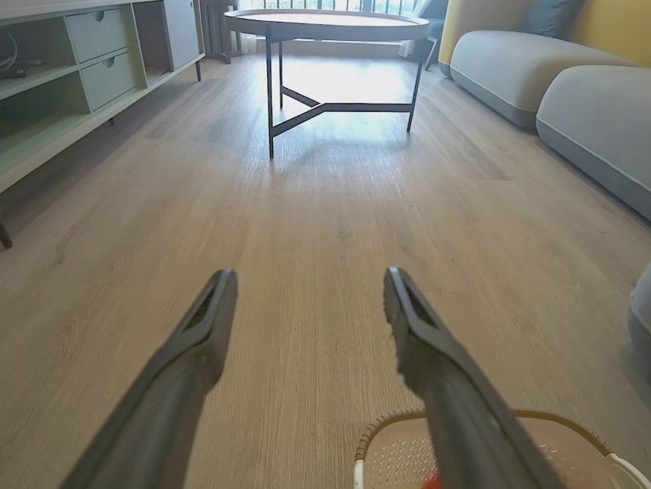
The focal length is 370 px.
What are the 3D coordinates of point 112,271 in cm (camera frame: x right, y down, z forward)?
(-51.1, 6.4, 87.5)

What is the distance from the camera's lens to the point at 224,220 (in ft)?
3.462

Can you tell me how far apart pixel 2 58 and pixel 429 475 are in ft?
4.697

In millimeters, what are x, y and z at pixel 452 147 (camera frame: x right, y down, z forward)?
(528, -408, 1544)

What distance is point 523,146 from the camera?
158.1 centimetres

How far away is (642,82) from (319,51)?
8.316 feet

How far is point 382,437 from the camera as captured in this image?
1.402 ft

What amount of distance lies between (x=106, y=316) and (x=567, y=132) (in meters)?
1.602

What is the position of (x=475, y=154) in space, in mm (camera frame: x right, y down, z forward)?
(604, -368, 1497)

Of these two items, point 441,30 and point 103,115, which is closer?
point 103,115

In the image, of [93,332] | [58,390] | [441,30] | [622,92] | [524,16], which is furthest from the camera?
[441,30]

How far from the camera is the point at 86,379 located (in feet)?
2.116

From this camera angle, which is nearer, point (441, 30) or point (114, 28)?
point (114, 28)

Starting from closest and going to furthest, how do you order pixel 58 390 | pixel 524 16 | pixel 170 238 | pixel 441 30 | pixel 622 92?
pixel 58 390 < pixel 170 238 < pixel 622 92 < pixel 524 16 < pixel 441 30

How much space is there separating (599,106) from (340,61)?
208.8cm

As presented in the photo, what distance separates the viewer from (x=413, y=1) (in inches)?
124.49

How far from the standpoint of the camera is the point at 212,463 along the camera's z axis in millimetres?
535

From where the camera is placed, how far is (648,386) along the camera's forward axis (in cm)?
64.7

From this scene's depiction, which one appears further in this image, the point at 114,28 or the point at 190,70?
the point at 190,70

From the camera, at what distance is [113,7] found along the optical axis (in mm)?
1268

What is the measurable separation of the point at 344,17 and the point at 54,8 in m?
0.956

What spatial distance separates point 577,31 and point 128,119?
244.3cm

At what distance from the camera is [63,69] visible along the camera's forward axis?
106.9 cm
